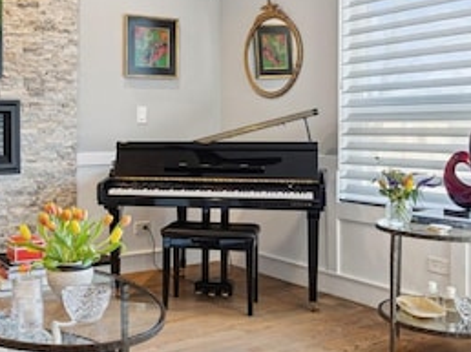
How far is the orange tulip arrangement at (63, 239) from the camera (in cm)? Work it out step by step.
Endpoints: (16, 228), (120, 249)
Actual size ≈ 35.1 cm
Size in the image = √((120 - 16)² + (249 - 228)²) = 106 px
Focal length ≈ 630 px
Depth = focal length · actual size / size in the image = 630 · 35.1 / 106 = 208.6 cm
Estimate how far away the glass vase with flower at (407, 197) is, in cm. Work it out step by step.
Endpoints: (374, 181), (439, 181)
Actual size ≈ 31.8 cm
Size in the image = 439 - 374 = 65 px
Depth = focal length · actual size / size in the image = 630 · 31.8 / 65 = 308.2 cm
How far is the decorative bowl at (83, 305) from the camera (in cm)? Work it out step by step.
Endpoints: (61, 296), (112, 296)
Actual size ≈ 16.6 cm
Size in the image = 112 - 61 = 51 px
Depth = focal length · actual size / size in the image = 630 · 16.6 / 51 = 205.1 cm
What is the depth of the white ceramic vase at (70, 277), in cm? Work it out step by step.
Endpoints: (47, 282), (94, 270)
Actual size ≈ 15.9 cm
Size in the image = √((94 - 47)² + (282 - 270)²) = 49 px
Depth = focal length · actual size / size in the image = 630 · 15.9 / 49 = 204.4 cm
